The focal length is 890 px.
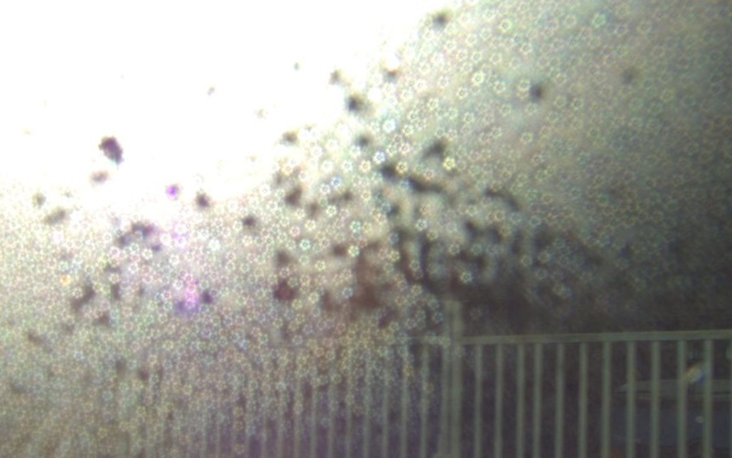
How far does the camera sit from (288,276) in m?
19.3

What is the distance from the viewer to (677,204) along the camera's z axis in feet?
50.3

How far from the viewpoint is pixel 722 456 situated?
5.24m

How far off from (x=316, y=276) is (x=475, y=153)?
46.5ft

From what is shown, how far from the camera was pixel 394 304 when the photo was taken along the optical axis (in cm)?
2168

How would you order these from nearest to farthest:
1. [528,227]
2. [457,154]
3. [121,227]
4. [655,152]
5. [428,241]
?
[457,154], [655,152], [121,227], [528,227], [428,241]

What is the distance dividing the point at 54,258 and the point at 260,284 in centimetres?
568

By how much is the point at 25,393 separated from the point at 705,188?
34.6ft

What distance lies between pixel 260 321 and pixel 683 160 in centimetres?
845

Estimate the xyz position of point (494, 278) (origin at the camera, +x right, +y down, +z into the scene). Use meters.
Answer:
(2.77, 1.12, 20.60)

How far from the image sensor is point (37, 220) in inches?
506

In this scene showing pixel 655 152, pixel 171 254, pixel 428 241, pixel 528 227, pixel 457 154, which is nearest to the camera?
pixel 457 154

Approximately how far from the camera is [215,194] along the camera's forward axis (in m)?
15.7

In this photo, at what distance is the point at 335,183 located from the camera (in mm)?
14837

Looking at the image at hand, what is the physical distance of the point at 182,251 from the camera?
52.1ft

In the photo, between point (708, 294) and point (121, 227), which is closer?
point (121, 227)

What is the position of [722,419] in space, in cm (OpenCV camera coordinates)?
(196, 104, 527)

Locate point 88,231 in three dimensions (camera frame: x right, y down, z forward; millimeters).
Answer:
(-4402, -9, 13728)

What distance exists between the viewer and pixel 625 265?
18951 millimetres

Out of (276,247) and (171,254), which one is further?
(276,247)

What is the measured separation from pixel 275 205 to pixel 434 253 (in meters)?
3.77

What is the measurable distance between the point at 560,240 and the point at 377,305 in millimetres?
5817
